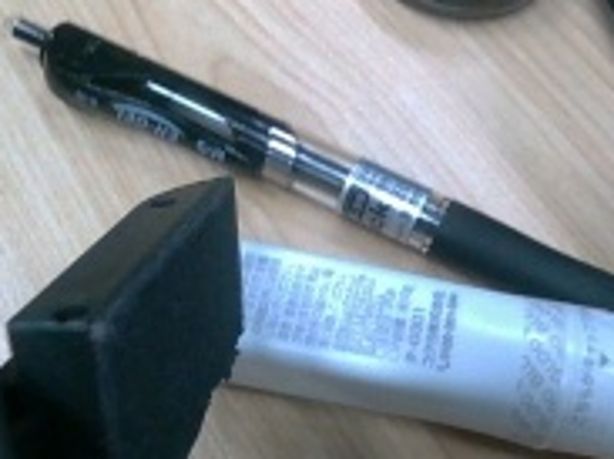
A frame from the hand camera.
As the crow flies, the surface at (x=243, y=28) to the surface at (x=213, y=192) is 3.4 inches.
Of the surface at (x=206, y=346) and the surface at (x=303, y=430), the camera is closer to the surface at (x=206, y=346).
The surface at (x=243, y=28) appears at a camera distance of 6.6 inches.
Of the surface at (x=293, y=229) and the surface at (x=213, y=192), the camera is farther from the surface at (x=293, y=229).
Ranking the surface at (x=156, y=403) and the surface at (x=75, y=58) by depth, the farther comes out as the surface at (x=75, y=58).
